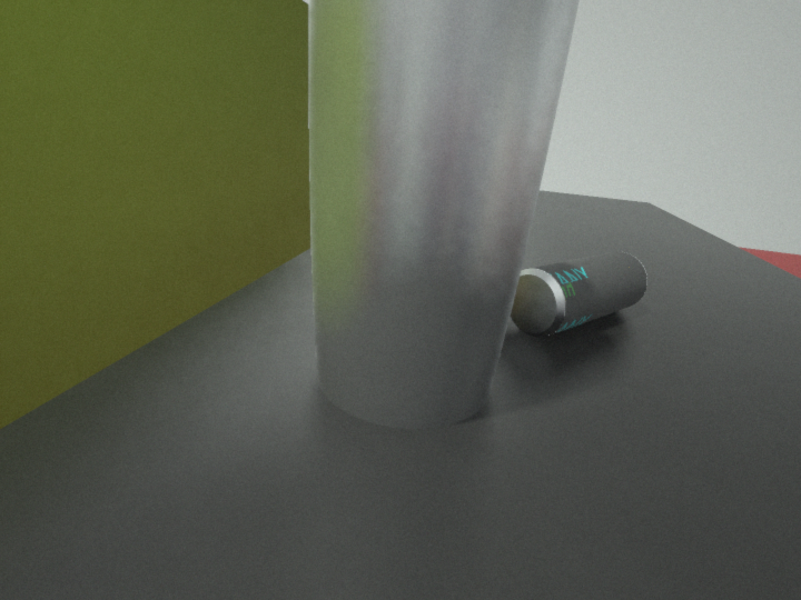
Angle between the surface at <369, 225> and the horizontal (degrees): 89 degrees
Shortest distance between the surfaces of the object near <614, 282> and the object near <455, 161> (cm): 5.8 cm
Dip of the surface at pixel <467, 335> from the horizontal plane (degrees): 87 degrees
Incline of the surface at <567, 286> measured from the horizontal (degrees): 44 degrees
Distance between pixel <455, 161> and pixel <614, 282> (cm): 23.8 cm
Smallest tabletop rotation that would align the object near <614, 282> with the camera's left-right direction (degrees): 37 degrees
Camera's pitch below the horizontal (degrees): 22 degrees
